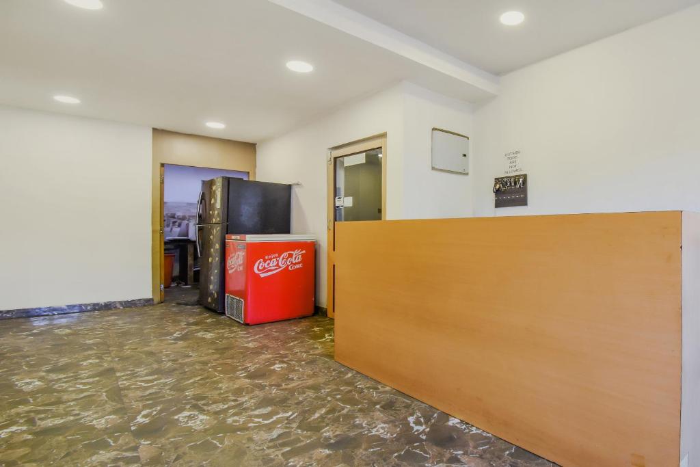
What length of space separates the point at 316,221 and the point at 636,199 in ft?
9.93

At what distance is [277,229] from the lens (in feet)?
15.5

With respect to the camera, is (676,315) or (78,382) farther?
(78,382)

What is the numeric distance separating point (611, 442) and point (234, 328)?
10.0 feet

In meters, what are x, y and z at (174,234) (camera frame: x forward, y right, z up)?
(7.26, -3.51, -0.01)

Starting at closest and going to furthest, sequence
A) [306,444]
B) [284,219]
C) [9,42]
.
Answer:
[306,444] < [9,42] < [284,219]

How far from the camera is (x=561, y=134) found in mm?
3049

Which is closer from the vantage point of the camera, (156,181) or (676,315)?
(676,315)

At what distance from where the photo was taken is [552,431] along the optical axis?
1.45 m

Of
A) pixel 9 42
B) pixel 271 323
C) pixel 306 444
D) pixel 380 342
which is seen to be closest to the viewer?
pixel 306 444

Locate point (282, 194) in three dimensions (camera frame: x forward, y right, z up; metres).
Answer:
(4.75, -0.88, 0.51)

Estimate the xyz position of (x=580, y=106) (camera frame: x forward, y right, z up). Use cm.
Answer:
(293, 187, 103)

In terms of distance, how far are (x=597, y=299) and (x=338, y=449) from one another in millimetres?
1206

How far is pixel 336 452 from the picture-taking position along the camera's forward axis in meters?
1.54

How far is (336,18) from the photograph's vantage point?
2.43 meters

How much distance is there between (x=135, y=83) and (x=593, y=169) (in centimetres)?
405

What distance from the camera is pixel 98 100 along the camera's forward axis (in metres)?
3.82

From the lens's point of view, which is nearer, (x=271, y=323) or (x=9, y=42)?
(x=9, y=42)

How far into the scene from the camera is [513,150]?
3391 millimetres

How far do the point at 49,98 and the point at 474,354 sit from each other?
15.4 ft

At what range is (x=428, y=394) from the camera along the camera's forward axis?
195cm

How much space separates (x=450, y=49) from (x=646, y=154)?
1.66 metres

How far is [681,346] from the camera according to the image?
1.16 m
